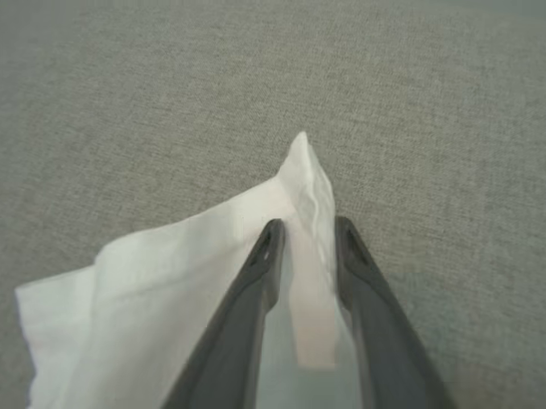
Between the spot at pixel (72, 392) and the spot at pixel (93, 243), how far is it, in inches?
2.1in.
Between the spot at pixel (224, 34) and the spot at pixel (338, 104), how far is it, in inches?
3.0in.
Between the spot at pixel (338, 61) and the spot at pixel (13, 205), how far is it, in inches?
6.5in.
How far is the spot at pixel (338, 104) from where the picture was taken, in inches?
4.9in.
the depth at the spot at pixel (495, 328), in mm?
87mm.
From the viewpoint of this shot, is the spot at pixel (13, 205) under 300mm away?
Yep.
